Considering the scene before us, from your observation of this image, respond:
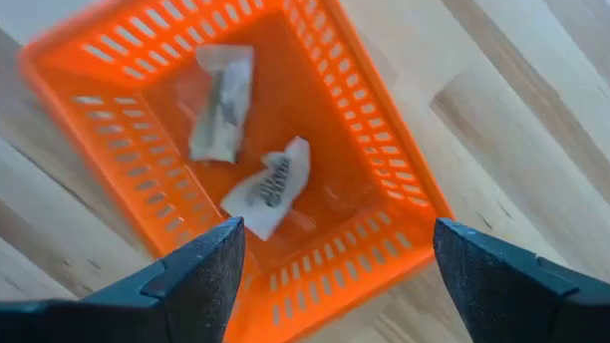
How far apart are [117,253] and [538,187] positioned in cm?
25.5

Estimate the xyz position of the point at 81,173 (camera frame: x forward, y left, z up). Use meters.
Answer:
(0.179, 0.123, -0.001)

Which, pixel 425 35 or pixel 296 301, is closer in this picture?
pixel 296 301

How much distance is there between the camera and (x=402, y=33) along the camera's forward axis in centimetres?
17.9

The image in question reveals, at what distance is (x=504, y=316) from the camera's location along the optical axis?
0.072 metres

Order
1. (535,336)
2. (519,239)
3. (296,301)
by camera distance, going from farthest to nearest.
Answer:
(519,239) > (296,301) > (535,336)

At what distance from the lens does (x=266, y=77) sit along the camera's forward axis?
17.7cm

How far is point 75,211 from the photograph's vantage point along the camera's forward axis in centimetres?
18.2

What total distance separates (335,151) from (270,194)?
44 mm

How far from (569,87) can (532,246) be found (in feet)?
0.326

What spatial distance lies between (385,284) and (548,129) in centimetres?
14.5

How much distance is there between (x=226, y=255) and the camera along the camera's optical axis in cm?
8.8

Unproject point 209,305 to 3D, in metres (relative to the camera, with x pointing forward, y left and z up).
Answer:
(0.078, 0.023, -0.033)

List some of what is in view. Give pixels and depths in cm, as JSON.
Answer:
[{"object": "bin", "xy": [288, 144], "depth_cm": 18.1}]

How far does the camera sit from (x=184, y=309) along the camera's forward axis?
0.218 feet

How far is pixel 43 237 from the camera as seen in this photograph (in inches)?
7.19

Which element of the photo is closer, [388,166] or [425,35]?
[388,166]

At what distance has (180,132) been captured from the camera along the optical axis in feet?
0.587
